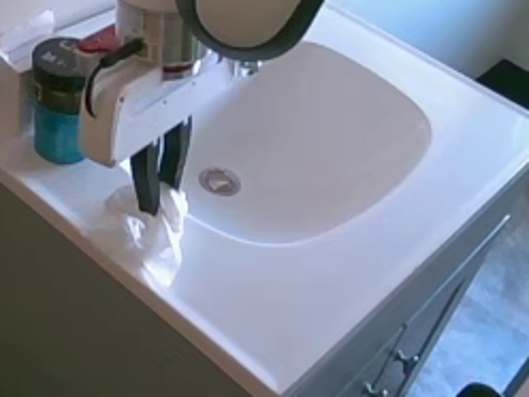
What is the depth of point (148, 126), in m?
0.736
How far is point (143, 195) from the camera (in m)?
0.812
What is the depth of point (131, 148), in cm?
72.6
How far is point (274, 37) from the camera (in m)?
0.574
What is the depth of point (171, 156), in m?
0.820
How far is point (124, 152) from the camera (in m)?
0.721
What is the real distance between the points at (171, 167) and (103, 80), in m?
0.169
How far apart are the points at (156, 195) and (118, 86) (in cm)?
15.7
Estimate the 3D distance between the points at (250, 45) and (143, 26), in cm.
13.8
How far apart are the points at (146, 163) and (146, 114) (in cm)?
6.6
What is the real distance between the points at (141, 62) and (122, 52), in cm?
2.8
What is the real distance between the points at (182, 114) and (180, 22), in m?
0.112
